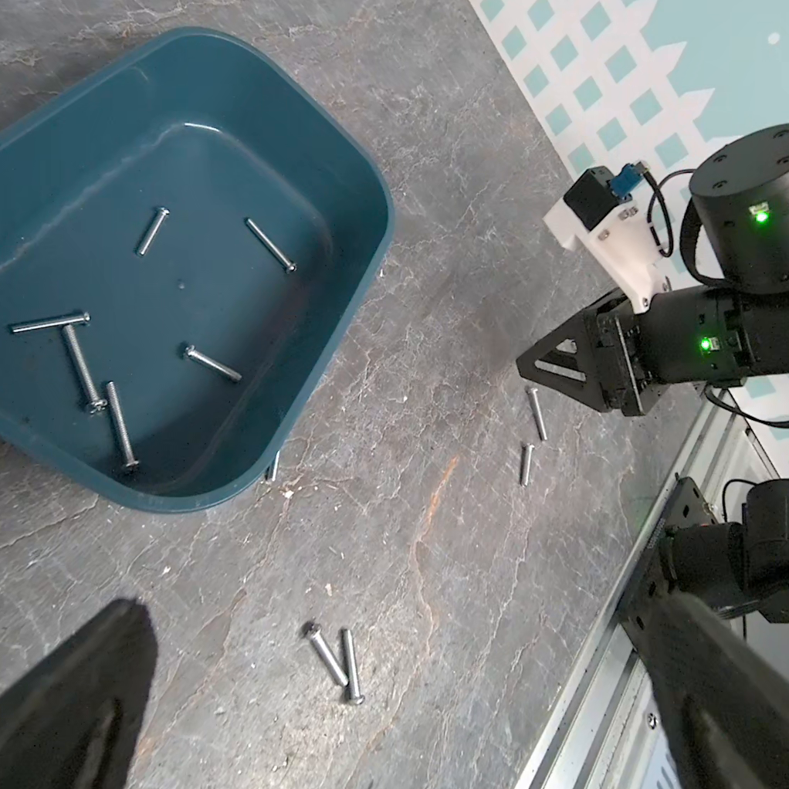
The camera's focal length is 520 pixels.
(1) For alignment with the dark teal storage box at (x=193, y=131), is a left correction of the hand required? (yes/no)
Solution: yes
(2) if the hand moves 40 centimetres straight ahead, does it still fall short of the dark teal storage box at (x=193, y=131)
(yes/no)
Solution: no
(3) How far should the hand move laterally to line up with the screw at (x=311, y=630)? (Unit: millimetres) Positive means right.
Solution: -43
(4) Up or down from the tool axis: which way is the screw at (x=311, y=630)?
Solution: down
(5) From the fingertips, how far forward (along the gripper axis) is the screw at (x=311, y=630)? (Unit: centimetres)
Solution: 11.7
